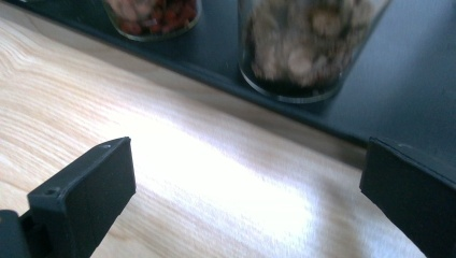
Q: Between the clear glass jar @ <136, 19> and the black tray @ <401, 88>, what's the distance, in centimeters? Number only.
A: 16.1
